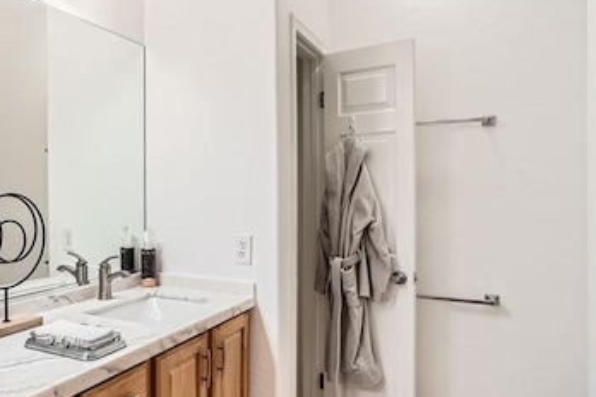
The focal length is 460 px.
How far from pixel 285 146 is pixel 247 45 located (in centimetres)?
46

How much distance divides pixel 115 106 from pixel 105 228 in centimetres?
57

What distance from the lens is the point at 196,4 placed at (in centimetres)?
205

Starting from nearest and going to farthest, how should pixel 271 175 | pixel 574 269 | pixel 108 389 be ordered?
pixel 108 389 < pixel 271 175 < pixel 574 269

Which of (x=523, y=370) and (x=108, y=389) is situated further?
(x=523, y=370)

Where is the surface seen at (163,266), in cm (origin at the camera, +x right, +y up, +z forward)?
(-64, -32, 210)

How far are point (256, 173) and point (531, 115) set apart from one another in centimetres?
131

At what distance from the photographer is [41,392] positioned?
0.93 m

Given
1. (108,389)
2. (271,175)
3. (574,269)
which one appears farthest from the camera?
(574,269)

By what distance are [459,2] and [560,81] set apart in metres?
0.59

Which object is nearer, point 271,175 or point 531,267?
point 271,175

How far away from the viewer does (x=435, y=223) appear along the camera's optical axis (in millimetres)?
2491

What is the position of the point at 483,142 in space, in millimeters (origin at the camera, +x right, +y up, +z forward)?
(852, 268, 2393)

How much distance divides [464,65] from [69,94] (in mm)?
1869

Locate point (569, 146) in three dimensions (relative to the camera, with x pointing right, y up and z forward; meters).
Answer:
(1.16, 0.23, 2.29)

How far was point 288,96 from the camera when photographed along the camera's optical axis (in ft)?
6.59

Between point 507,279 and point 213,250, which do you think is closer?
point 213,250

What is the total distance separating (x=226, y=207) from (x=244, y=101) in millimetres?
462

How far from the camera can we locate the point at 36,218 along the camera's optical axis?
1644 millimetres

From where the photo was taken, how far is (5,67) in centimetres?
152

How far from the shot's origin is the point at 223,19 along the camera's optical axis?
1.98 meters

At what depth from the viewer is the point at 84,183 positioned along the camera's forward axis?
1.89 metres

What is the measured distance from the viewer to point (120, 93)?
2.04 m
